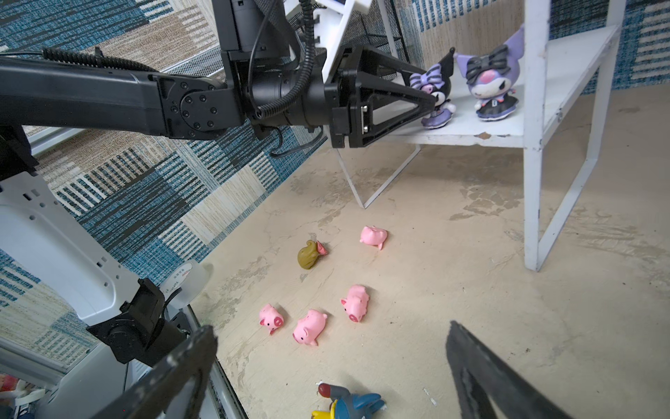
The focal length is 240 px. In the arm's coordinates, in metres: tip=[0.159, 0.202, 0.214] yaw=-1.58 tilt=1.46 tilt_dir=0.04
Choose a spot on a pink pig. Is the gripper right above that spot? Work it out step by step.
Pink pig: pixel (310, 325)
Where the gripper would land: below the picture
Gap right in the picture ≈ -0.111 m
Gap up in the picture ≈ 0.131 m
Picture right, in the arm's axes = (cos(yaw), sin(yaw)) = (cos(-1.58), sin(-1.58)) = (-0.009, -1.000)
Picture up, in the arm's axes = (-sin(yaw), cos(yaw)) = (1.000, -0.009)
Move = gap right · picture right + gap up · picture up = -0.111 · (-0.009, -1.000) + 0.131 · (1.000, -0.009) = (0.132, 0.110) m
New position = tip + move = (0.159, 0.202) + (0.132, 0.110) = (0.291, 0.312) m
Length of the move = √(0.132² + 0.110²) = 0.172 m
Lined up (within 0.02 m)? 0.172 ≥ 0.02, so no
